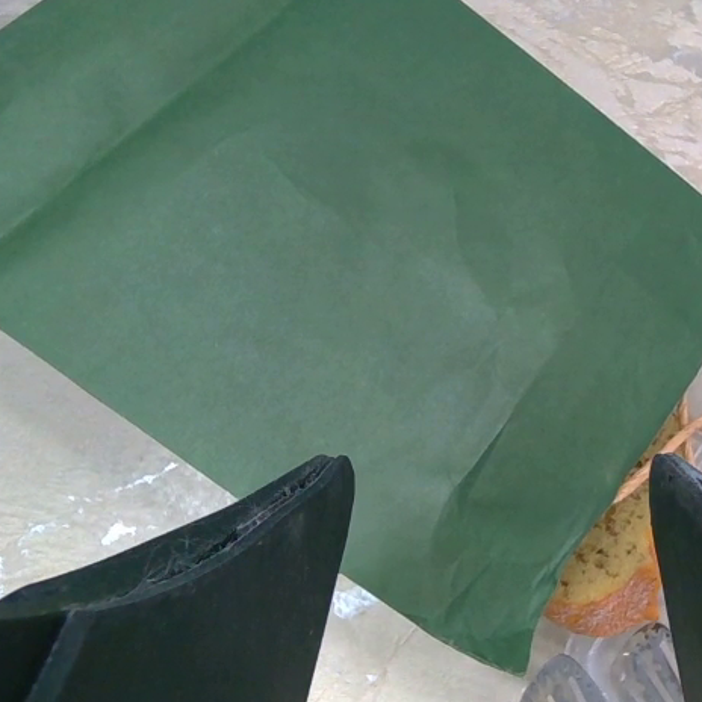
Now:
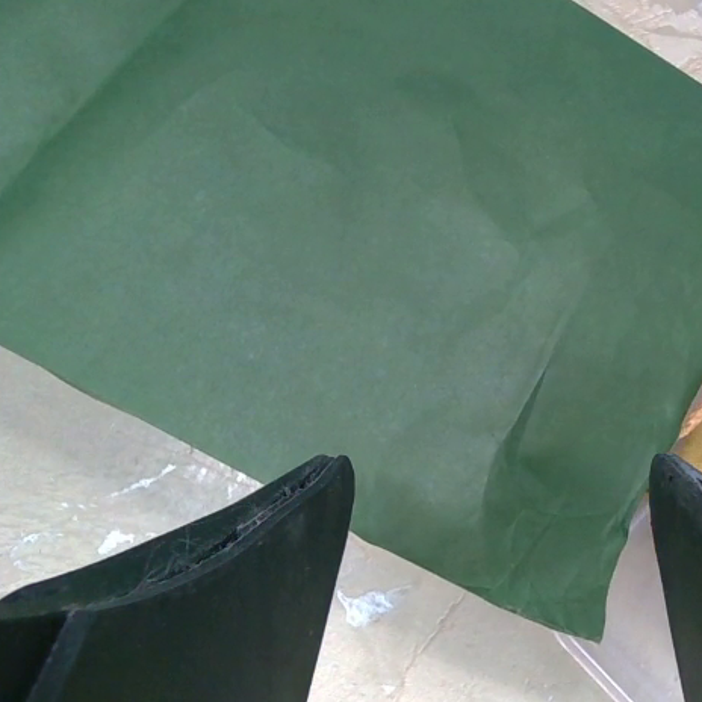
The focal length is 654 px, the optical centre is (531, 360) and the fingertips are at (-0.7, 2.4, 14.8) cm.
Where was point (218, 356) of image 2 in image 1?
[211, 375]
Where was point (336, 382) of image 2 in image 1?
[315, 412]
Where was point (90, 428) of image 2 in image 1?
[97, 426]
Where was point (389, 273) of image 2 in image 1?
[380, 314]
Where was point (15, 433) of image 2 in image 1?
[27, 429]
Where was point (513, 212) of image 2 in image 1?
[496, 278]
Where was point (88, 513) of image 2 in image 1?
[93, 506]
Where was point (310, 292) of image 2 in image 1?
[309, 323]
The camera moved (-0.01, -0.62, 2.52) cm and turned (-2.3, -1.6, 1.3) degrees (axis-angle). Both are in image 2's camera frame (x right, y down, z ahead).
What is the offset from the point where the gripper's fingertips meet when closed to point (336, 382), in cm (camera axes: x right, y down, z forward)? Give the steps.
In image 1: (315, 412)
Lens distortion: small
Without the rotation = (315, 412) rotated by (2.3, 1.6, -1.3) degrees = (337, 390)
Disparity in y = 390 - 382 = 8 px, too small to triangulate
Depth by eye ≈ 19.0 cm
Right of the camera = (x - centre x) * depth / focal length = (336 - 531) * 19.0 / 654 = -5.7 cm
Down from the camera = (y - centre y) * depth / focal length = (382 - 360) * 19.0 / 654 = 0.6 cm
Offset = (right, down, depth) - fingertips = (-5.7, 0.6, 19.0) - (-0.7, 2.4, 14.8) = (-5.0, -1.8, 4.2) cm
If I closed now, would that point be between the fingertips? no
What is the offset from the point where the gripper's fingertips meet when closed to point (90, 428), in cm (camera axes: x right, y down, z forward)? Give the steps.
In image 1: (97, 426)
Lens distortion: small
Without the rotation = (97, 426) rotated by (2.3, 1.6, -1.3) degrees = (126, 408)
Disparity in x = 126 - 90 = 36 px
Pixels from centre = 126 - 531 = -405 px
Depth = (focal length * move right - pixels from centre * move ahead) / disparity = (654 * (-0.01) - (-405) * 2.52) / 36 = (-6.54 - (-1020.6)) / 36 = 1014.06 / 36 = 28.2 cm
Right of the camera ≈ -19.3 cm
Down from the camera ≈ 3.0 cm
Offset = (right, down, depth) - fingertips = (-19.3, 3.0, 28.2) - (-0.7, 2.4, 14.8) = (-18.6, 0.6, 13.4) cm
If I closed now, would that point be between the fingertips? no
